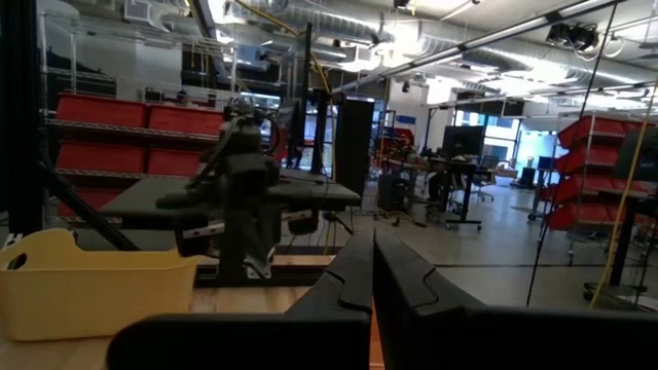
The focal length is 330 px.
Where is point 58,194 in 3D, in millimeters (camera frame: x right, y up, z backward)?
(-490, -14, -591)

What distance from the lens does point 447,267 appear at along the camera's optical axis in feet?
10.342

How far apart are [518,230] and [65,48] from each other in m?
6.021

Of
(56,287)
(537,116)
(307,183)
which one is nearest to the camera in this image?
(56,287)

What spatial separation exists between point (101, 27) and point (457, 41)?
15.361 feet

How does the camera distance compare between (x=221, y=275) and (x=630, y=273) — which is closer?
(x=221, y=275)

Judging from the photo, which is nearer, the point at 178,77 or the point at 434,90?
the point at 178,77

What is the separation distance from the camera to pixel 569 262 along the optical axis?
3583 millimetres

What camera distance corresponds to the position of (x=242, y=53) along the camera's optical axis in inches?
205.86

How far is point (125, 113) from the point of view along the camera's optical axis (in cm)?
230.0

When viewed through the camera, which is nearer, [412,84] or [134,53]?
[134,53]

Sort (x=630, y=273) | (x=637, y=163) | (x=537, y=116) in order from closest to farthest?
(x=637, y=163) → (x=630, y=273) → (x=537, y=116)

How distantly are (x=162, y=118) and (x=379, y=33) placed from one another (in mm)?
3242

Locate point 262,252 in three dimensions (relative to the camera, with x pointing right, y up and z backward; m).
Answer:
(-0.079, -0.075, -0.382)

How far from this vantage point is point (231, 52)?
488.4 centimetres

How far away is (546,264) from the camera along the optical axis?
3506 millimetres

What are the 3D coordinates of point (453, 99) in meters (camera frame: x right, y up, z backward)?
(2.082, 1.498, -5.684)

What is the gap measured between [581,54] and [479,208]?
270.3 cm

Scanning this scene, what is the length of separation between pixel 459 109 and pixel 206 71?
161.20 inches

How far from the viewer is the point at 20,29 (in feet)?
1.719

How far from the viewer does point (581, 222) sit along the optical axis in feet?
10.726

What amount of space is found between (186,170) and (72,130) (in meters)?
0.757

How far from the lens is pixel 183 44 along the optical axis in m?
4.638
